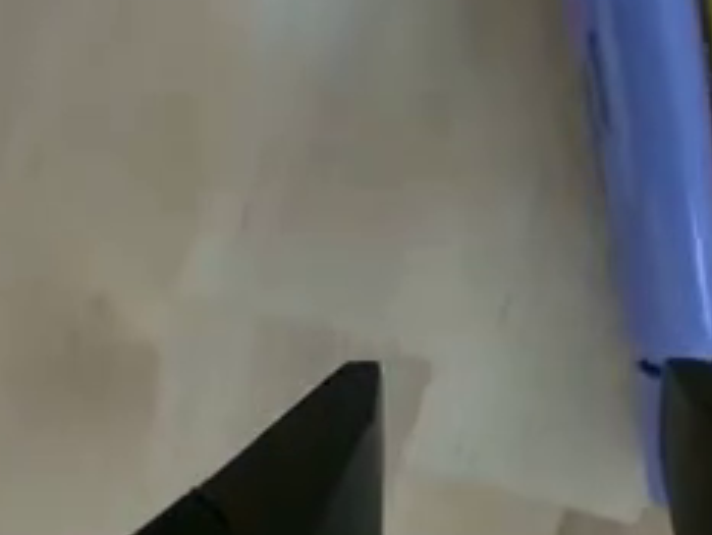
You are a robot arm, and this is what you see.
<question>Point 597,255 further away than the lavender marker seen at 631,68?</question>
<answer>Yes</answer>
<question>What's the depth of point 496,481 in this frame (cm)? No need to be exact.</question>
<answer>17</answer>
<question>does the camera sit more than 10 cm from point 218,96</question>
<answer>Yes</answer>
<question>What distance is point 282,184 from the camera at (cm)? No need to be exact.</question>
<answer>16</answer>
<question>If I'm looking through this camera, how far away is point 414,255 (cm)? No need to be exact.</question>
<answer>16</answer>
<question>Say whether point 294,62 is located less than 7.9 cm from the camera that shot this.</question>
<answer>No</answer>
